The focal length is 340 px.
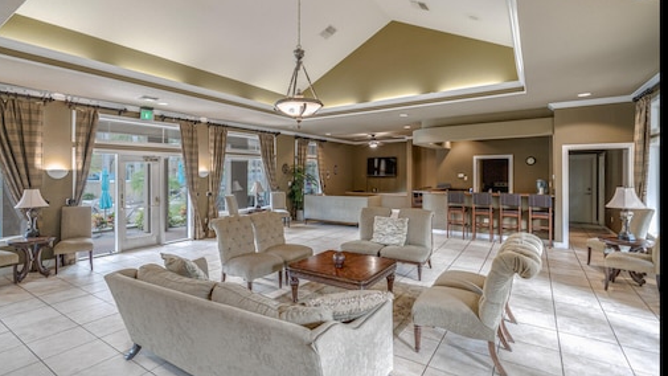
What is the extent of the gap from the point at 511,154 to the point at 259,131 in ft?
23.6

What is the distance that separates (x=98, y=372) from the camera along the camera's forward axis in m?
2.43

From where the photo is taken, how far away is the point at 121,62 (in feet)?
14.2

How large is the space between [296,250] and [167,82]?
3.05 meters

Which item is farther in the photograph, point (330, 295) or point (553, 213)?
point (553, 213)

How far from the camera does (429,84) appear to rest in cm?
636

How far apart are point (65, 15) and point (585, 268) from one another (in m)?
7.65

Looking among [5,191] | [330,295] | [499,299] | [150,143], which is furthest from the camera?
[150,143]

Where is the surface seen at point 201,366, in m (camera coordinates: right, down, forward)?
(-0.85, 1.13, 2.12)

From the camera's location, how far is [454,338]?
312 cm

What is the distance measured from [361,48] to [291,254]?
172 inches

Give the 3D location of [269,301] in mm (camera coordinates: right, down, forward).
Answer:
(-384, 656, 1971)

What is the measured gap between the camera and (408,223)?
4.87 meters

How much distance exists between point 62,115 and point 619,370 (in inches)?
283

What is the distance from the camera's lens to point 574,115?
660 cm

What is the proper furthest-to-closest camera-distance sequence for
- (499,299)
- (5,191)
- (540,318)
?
(5,191) → (540,318) → (499,299)

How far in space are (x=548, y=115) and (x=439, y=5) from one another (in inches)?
163

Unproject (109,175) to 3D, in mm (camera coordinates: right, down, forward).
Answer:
(-4134, -229, 5891)

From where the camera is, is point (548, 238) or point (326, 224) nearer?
point (548, 238)

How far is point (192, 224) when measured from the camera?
7.09 metres

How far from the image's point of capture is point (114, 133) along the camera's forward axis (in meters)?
5.79

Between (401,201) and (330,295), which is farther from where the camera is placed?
(401,201)

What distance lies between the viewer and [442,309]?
2.70m
